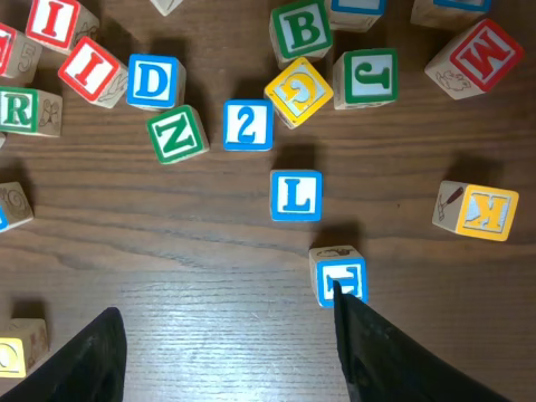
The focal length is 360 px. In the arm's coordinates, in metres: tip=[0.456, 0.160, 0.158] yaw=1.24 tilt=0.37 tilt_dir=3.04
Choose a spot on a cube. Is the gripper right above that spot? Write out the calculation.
Cube: pixel (296, 184)
Going straight down, the gripper lands at: (241, 232)
Error right in the picture ≈ 0.034 m
Error up in the picture ≈ 0.035 m
Picture right, in the arm's axes = (cos(yaw), sin(yaw)) = (cos(1.24), sin(1.24)) = (0.325, 0.946)
Picture up, in the arm's axes = (-sin(yaw), cos(yaw)) = (-0.946, 0.325)
Move = error right · picture right + error up · picture up = 0.034 · (0.325, 0.946) + 0.035 · (-0.946, 0.325) = (-0.022, 0.044) m
New position = tip + move = (0.456, 0.160) + (-0.022, 0.044) = (0.434, 0.204) m
Length of the move = √((-0.022)² + 0.044²) = 0.049 m
Lined up (within 0.02 m)? 0.049 ≥ 0.02, so no
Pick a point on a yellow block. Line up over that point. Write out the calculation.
Yellow block: pixel (487, 213)
Going straight down, the gripper lands at: (241, 232)
Error right in the picture ≈ 0.146 m
Error up in the picture ≈ 0.019 m
Picture right, in the arm's axes = (cos(yaw), sin(yaw)) = (cos(1.24), sin(1.24)) = (0.325, 0.946)
Picture up, in the arm's axes = (-sin(yaw), cos(yaw)) = (-0.946, 0.325)
Move = error right · picture right + error up · picture up = 0.146 · (0.325, 0.946) + 0.019 · (-0.946, 0.325) = (0.029, 0.144) m
New position = tip + move = (0.456, 0.160) + (0.029, 0.144) = (0.485, 0.304) m
Length of the move = √(0.029² + 0.144²) = 0.147 m
Lined up already (within 0.02 m)? 0.147 ≥ 0.02, so no
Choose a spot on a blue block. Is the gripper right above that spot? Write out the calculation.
Blue block: pixel (249, 123)
Going straight down, the gripper lands at: (241, 232)
Error right in the picture ≈ 0.005 m
Error up in the picture ≈ 0.072 m
Picture right, in the arm's axes = (cos(yaw), sin(yaw)) = (cos(1.24), sin(1.24)) = (0.325, 0.946)
Picture up, in the arm's axes = (-sin(yaw), cos(yaw)) = (-0.946, 0.325)
Move = error right · picture right + error up · picture up = 0.005 · (0.325, 0.946) + 0.072 · (-0.946, 0.325) = (-0.066, 0.028) m
New position = tip + move = (0.456, 0.160) + (-0.066, 0.028) = (0.390, 0.188) m
Length of the move = √((-0.066)² + 0.028²) = 0.072 m
Lined up (within 0.02 m)? 0.072 ≥ 0.02, so no
